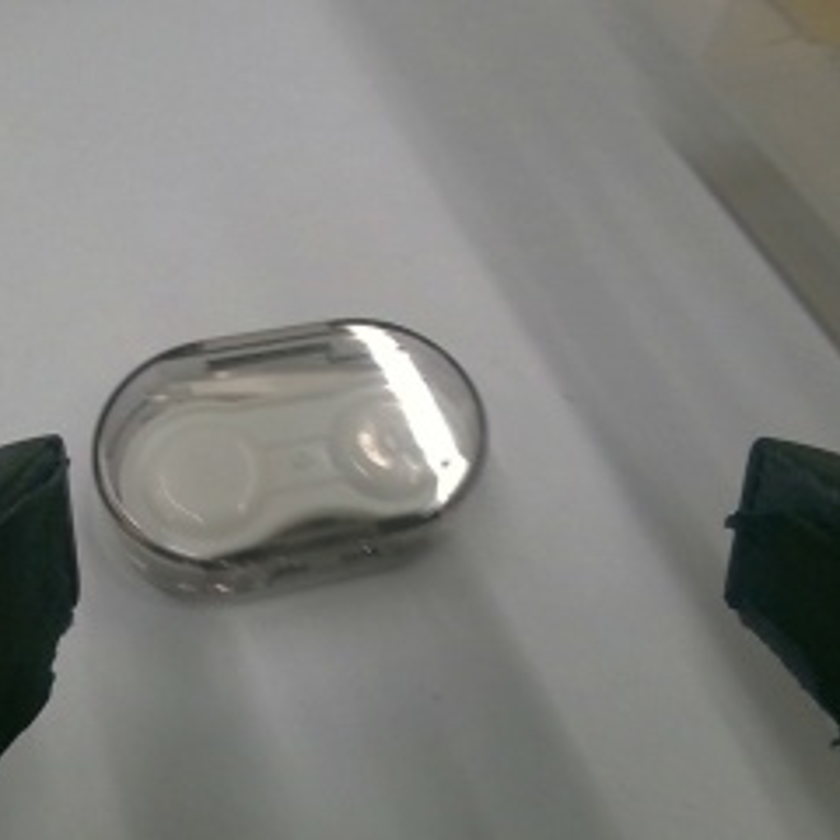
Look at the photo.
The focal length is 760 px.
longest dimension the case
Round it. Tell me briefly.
7 centimeters or so.
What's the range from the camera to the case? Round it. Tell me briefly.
Depth: 14 centimeters.
